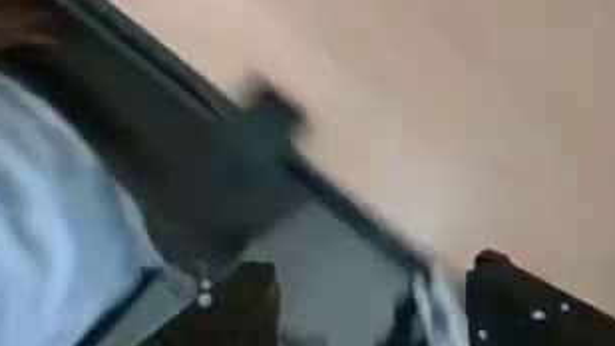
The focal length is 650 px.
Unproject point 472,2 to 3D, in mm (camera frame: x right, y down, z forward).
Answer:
(43, -45, 169)

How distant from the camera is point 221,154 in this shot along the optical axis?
0.277 meters

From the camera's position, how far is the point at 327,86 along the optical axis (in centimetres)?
21.0

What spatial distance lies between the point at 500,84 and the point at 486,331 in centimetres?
10.4

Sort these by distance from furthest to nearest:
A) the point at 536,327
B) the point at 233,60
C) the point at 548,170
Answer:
the point at 233,60 → the point at 548,170 → the point at 536,327

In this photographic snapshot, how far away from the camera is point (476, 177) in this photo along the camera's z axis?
0.693ft

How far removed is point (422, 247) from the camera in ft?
0.809

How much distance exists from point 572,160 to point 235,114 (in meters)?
0.116

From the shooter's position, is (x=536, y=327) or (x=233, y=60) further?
(x=233, y=60)

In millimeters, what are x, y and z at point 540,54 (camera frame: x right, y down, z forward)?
(62, -31, 171)

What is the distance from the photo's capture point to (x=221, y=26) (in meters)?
0.211

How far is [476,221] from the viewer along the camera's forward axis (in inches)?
8.87

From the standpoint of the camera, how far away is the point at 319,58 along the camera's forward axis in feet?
0.668

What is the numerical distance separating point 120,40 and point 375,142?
0.099m

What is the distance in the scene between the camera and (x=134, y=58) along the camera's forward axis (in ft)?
0.792

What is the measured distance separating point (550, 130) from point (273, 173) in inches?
4.45

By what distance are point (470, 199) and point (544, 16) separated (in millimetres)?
74

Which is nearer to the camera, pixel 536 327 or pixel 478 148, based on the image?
pixel 536 327

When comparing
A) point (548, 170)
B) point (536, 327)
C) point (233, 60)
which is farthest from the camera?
point (233, 60)

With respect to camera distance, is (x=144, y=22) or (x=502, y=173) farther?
(x=144, y=22)

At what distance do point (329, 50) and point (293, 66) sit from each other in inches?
0.63

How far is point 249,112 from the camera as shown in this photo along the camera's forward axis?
0.761 feet

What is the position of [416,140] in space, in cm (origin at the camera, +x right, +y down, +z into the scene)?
(3.6, -1.1, 21.1)
